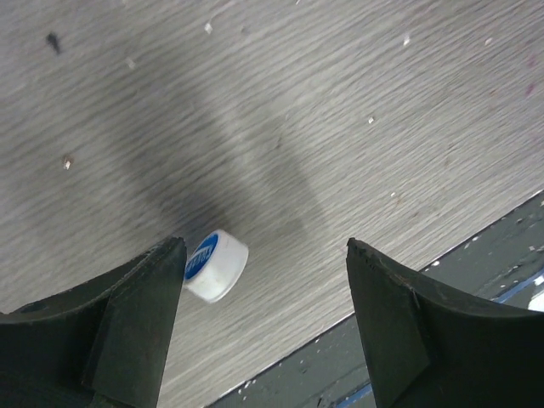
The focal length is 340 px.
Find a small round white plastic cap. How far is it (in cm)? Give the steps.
Location: (214, 268)
Endpoints: (196, 294), (234, 237)
Apparent size = √((234 − 196)² + (294 − 237)²) = 69 px
Actual size ≈ 2.9 cm
Distance from the camera = focal length × actual size ÷ apparent size = 340 × 2.9 ÷ 69 = 14.3 cm
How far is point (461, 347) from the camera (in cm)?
6.1
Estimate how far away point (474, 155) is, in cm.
19.2
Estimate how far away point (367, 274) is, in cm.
11.7
